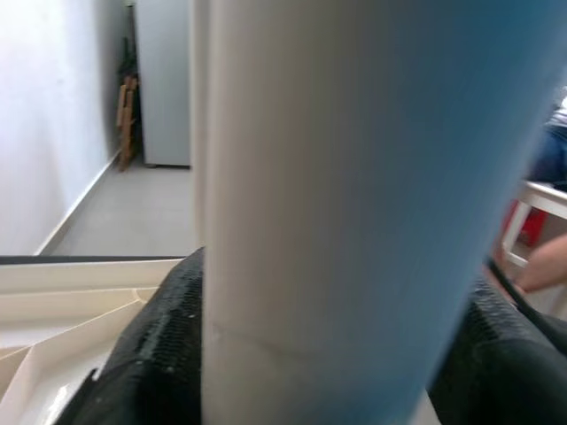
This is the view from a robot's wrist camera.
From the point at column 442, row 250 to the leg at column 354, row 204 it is 1.7 cm.
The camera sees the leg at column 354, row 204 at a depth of 5.5 cm.
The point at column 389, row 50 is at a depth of 4.8 cm.
